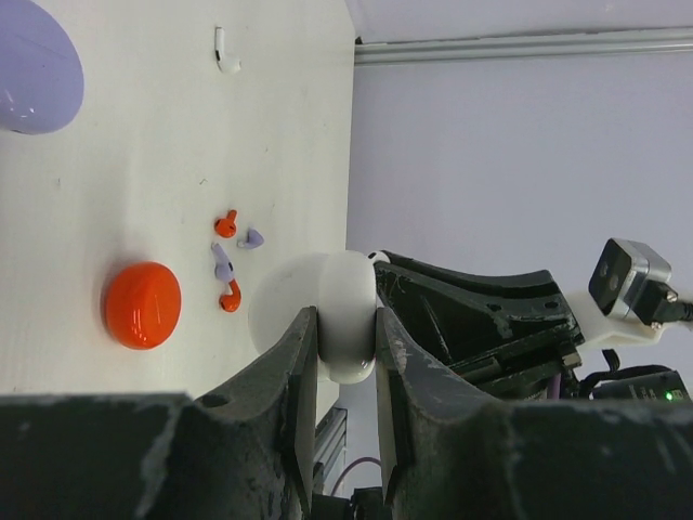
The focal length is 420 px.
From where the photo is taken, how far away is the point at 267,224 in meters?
0.43

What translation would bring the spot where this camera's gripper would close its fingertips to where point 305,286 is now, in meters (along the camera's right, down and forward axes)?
(-0.015, -0.009, 0.008)

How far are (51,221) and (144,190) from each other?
65mm

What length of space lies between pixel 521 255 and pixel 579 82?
0.34 metres

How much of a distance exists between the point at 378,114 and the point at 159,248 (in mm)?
687

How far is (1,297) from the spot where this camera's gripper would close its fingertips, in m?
0.14

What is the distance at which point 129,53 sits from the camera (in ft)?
0.75

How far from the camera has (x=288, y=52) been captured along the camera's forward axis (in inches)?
18.22

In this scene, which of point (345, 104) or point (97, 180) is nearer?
point (97, 180)

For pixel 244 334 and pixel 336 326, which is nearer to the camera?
pixel 336 326

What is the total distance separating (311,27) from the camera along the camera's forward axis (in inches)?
21.15

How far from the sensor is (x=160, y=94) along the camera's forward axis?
0.839 feet

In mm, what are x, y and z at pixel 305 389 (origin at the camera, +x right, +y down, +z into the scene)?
(-9, 24, 79)

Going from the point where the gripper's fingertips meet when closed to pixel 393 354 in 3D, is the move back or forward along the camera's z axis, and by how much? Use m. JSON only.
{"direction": "back", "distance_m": 0.052}

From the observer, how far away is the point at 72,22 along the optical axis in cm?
19.2

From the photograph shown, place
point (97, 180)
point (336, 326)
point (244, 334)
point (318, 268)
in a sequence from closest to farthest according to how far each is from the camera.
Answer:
point (336, 326) < point (318, 268) < point (97, 180) < point (244, 334)

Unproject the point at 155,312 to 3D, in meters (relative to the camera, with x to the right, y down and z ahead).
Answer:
(-0.107, 0.029, 0.228)

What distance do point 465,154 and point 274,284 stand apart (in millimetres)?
740

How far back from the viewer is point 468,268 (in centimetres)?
81.7

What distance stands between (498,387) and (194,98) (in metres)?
0.28

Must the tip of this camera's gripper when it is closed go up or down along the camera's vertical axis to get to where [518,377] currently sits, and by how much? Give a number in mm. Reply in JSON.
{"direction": "down", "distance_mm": 52}

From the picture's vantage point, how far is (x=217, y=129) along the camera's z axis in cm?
32.3

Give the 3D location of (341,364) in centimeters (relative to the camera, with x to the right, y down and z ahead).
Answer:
(-0.4, 3.5, 14.1)

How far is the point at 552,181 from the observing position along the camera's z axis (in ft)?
2.58

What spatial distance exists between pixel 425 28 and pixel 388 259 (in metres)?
0.68

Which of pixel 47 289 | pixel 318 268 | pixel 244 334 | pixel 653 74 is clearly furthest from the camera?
pixel 653 74

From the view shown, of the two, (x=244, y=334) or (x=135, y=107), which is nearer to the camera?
(x=135, y=107)
